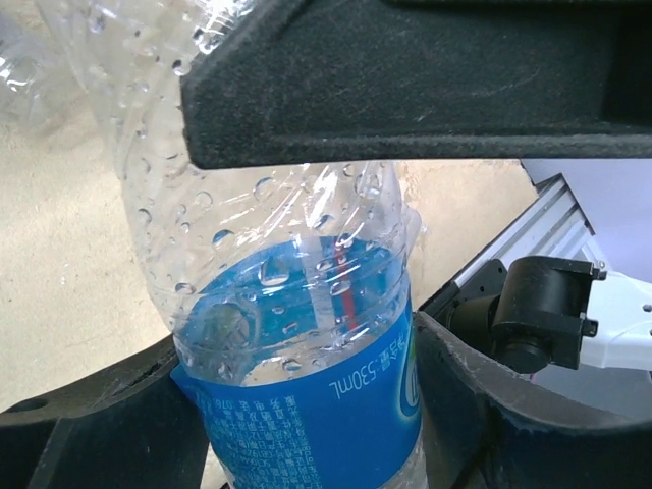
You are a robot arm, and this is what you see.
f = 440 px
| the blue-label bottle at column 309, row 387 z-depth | 0.089 m |
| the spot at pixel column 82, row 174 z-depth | 0.335 m |
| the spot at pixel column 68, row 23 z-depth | 0.350 m |
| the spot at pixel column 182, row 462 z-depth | 0.106 m |
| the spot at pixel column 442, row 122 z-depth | 0.070 m |
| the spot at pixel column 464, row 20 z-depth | 0.065 m |
